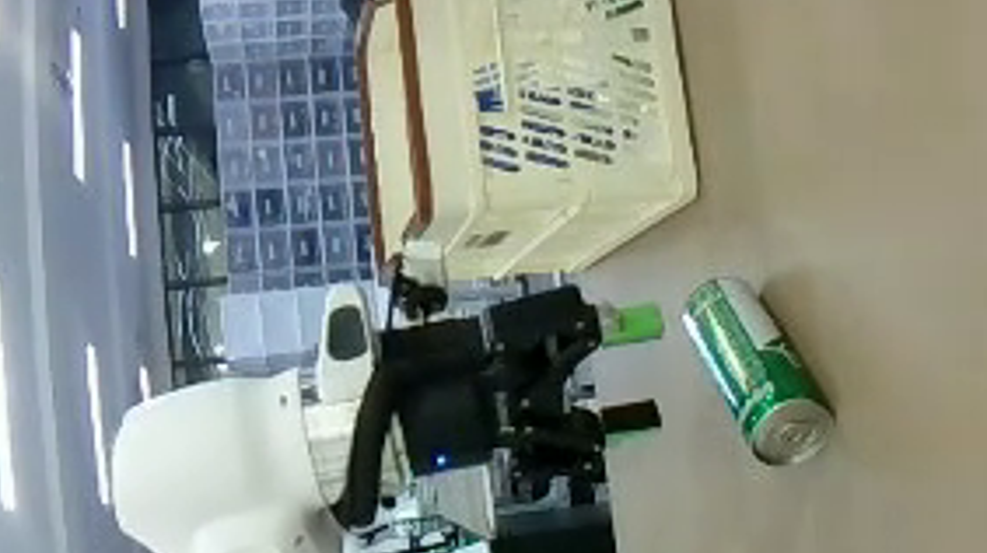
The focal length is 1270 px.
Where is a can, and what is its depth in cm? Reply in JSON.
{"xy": [757, 369], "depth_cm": 73.8}
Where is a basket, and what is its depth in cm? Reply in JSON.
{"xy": [516, 40], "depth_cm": 88.0}
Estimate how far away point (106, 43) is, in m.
5.319
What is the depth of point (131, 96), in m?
5.287
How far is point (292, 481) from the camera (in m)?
0.717
